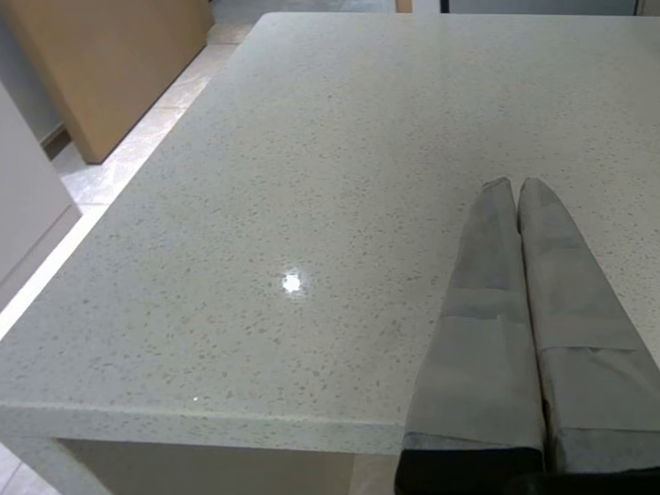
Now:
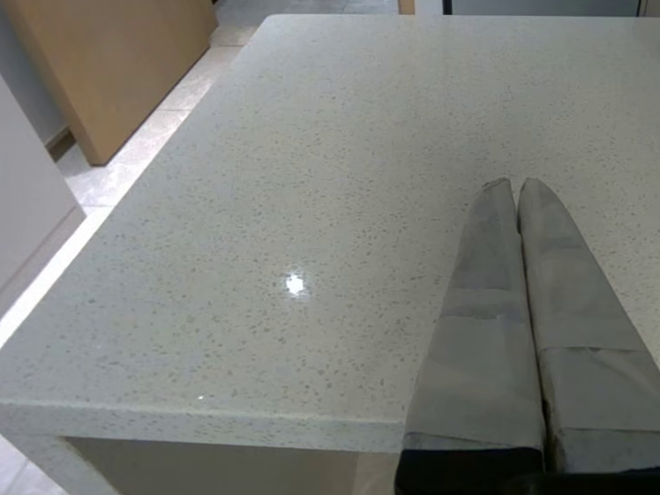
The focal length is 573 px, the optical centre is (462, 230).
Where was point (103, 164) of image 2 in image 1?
[99, 162]
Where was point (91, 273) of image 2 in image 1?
[84, 274]
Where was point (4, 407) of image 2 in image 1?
out of view
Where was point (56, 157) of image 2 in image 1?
[51, 155]
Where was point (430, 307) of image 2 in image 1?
[426, 308]
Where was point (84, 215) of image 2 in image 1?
[79, 214]
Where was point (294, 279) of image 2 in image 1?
[289, 279]
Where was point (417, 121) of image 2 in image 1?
[414, 120]
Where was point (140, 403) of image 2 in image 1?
[134, 405]
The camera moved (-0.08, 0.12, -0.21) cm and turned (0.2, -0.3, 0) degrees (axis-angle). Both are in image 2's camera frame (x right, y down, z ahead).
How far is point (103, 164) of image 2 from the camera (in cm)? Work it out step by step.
In image 1: (99, 162)
Lens distortion: small
With the camera's turn undone = (99, 162) rotated by (-0.2, 0.3, 0) degrees = (103, 164)
Parallax in x = 103 - 103 = 0 px, too small to triangulate
Depth by eye ≈ 218.7 cm
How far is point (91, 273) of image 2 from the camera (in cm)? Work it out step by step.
In image 1: (84, 274)
Lens distortion: small
With the camera's turn undone = (84, 274) rotated by (-0.2, 0.3, 0) degrees = (88, 276)
Parallax in x = 88 - 91 = -3 px, too small to triangulate
Depth by eye ≈ 42.6 cm
